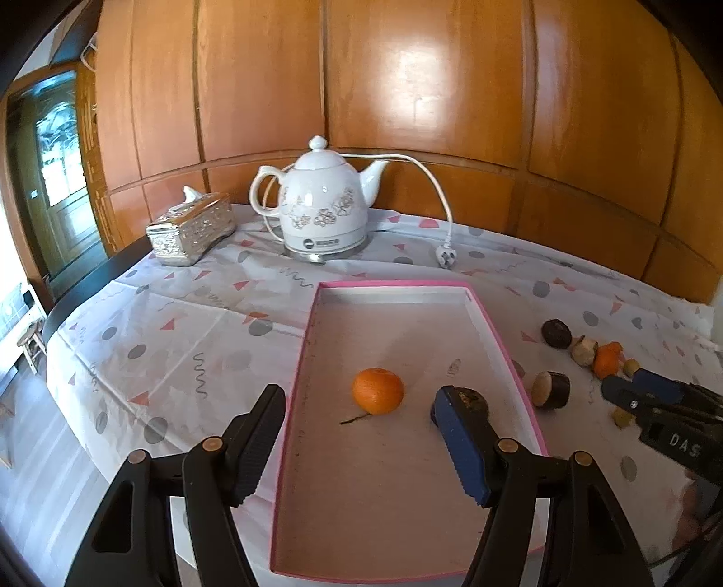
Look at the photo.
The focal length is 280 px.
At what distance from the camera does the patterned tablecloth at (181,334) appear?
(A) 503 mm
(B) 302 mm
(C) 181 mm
(B) 302 mm
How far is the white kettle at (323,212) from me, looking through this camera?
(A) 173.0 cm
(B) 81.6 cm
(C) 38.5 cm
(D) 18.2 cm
(C) 38.5 cm
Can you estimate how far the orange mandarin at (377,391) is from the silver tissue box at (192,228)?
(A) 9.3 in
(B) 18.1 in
(B) 18.1 in
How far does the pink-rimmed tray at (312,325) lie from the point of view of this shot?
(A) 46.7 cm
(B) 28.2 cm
(B) 28.2 cm
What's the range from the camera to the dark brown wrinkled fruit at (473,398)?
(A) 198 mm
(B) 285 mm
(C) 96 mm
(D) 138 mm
(A) 198 mm
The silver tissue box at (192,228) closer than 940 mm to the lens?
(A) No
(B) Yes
(B) Yes
